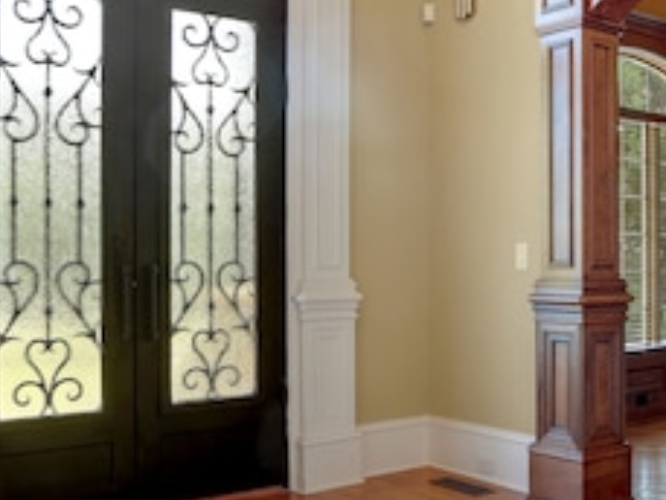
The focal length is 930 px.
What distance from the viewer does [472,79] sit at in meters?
4.77

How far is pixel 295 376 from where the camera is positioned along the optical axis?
15.2 feet

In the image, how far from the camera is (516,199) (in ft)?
14.8

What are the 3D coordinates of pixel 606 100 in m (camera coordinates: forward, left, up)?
(4.17, -1.26, 0.69)

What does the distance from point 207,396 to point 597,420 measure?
1.80m

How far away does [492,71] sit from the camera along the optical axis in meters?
4.64

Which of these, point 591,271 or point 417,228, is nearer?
point 591,271

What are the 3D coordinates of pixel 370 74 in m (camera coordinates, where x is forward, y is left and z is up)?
(4.87, -0.22, 0.91)

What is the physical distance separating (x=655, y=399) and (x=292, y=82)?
357 centimetres

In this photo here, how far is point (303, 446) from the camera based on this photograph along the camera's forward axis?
4.57 meters

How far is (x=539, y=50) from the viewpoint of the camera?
4.37 meters

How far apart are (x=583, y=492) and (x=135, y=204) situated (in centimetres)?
233

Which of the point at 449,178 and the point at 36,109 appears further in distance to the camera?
the point at 449,178

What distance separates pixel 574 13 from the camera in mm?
4135

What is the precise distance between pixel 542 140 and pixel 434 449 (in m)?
1.75

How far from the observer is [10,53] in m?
4.07

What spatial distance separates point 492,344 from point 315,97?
59.1 inches

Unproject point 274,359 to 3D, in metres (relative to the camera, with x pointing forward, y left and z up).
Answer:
(4.63, 0.26, -0.53)

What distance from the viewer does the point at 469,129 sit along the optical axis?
189 inches

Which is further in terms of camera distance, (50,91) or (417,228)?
(417,228)

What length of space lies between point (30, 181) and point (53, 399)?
0.91 metres
